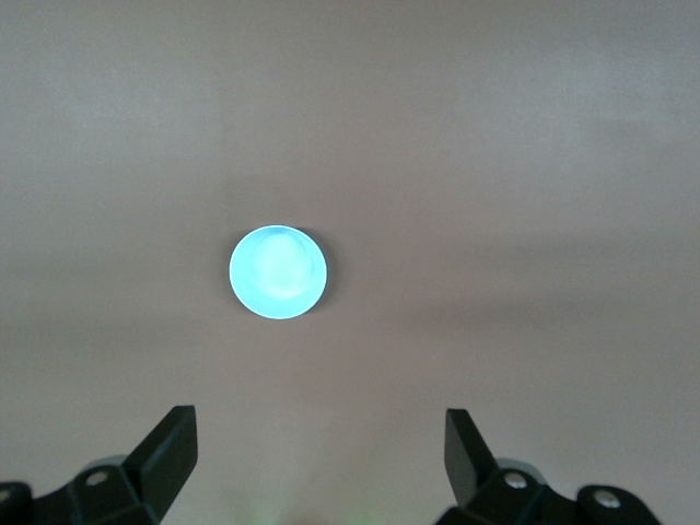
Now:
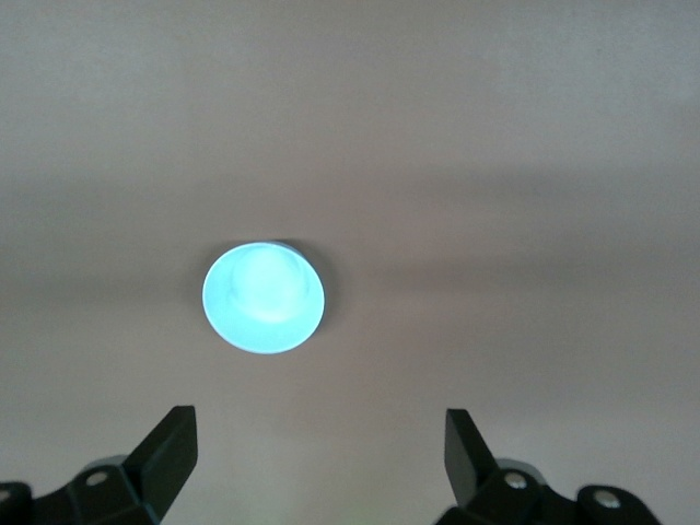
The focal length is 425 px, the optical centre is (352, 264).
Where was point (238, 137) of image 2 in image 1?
[262, 145]
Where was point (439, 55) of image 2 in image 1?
[415, 85]
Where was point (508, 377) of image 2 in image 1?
[482, 352]
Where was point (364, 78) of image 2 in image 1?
[359, 101]
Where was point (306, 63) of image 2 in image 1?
[315, 91]
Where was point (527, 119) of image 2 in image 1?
[485, 133]
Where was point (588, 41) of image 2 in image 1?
[527, 76]
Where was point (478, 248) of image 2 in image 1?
[451, 237]
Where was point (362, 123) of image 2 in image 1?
[357, 135]
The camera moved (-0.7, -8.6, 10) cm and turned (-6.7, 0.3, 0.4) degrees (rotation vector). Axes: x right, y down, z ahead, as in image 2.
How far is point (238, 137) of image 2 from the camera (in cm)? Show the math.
Match in image 1: (262, 145)
Lens distortion: small
With the camera's turn undone = (262, 145) rotated by (6.7, -0.3, -0.4) degrees = (255, 90)
Disparity in y = 90 - 137 = -47 px
Pixels from centre = 90 - 264 = -174 px
Depth = (focal length * move down - pixels from centre * move ahead) / disparity = (425 * (-8.6) - (-174) * 10) / (-47) = (-3655 - (-1740)) / (-47) = -1915 / (-47) = 40.7 cm
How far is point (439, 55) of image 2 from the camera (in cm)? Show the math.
Match in image 1: (415, 85)
Lens distortion: small
With the camera's turn undone = (415, 85) rotated by (6.7, -0.3, -0.4) degrees = (415, 23)
Disparity in y = 23 - 55 = -32 px
Pixels from centre = 23 - 264 = -241 px
Depth = (focal length * move down - pixels from centre * move ahead) / disparity = (425 * (-8.6) - (-241) * 10) / (-32) = (-3655 - (-2410)) / (-32) = -1245 / (-32) = 38.9 cm
